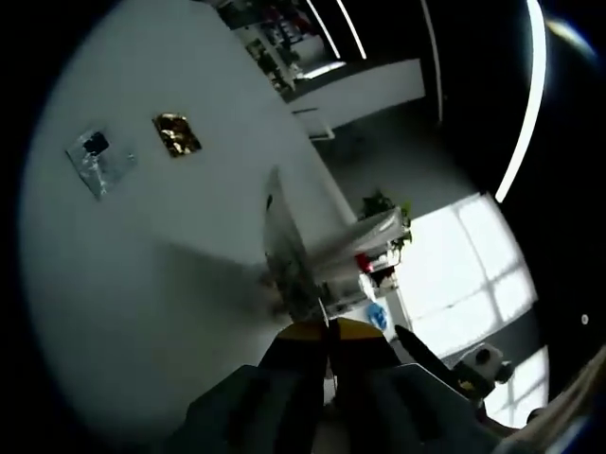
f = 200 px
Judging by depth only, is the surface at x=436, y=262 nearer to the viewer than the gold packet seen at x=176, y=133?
no
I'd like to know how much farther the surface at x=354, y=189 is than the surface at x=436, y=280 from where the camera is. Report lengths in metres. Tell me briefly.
Estimated 0.76 m.
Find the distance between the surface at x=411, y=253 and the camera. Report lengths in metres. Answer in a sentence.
It's about 2.23 m away.
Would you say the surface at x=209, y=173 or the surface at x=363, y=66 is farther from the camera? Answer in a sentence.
It would be the surface at x=363, y=66.
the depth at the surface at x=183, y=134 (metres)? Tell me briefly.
About 0.18 m.
